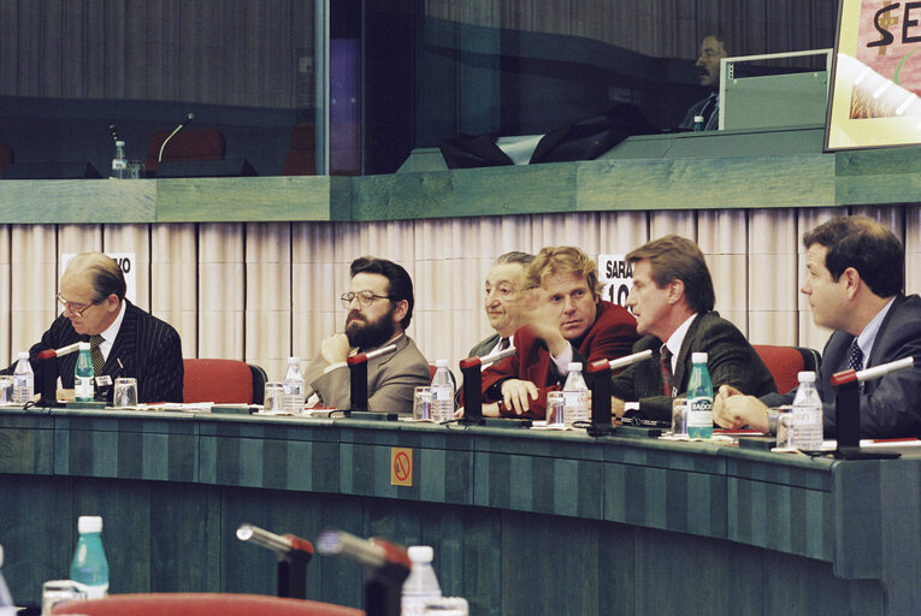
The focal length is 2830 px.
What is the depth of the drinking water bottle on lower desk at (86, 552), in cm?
444.1
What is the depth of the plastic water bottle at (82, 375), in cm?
989.8
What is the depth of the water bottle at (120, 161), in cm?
1428.1
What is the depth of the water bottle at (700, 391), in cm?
695.3
